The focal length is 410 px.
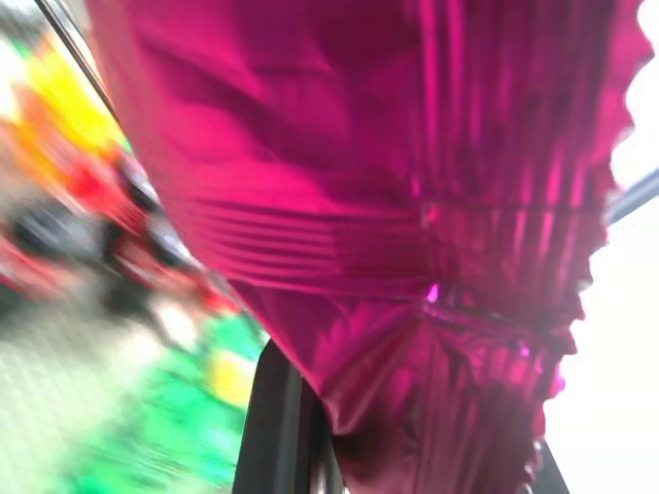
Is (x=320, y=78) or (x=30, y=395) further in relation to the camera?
(x=30, y=395)

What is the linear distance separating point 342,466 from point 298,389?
0.055 feet

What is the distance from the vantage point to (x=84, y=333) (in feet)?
1.240

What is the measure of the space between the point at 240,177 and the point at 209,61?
0.017m

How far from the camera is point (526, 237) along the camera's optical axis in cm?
6.2

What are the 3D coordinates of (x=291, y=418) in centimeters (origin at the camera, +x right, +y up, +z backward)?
(-0.5, -2.7, -6.3)

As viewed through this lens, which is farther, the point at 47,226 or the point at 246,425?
the point at 47,226

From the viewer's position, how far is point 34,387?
1.026ft

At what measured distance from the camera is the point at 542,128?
0.057m

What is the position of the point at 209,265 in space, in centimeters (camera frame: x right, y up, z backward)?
(-2.0, -0.3, -7.2)

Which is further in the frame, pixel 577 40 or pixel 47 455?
pixel 47 455

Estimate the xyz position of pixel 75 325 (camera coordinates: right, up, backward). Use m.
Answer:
(-0.231, -0.074, -0.376)

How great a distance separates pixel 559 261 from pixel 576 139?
1.9 cm

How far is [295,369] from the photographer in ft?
0.219

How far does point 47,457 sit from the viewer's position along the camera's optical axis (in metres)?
0.289

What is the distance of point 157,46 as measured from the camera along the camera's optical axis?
0.190ft

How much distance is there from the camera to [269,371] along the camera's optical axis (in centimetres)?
6.9

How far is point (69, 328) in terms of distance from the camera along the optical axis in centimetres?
36.7

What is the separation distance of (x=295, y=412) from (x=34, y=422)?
330 millimetres
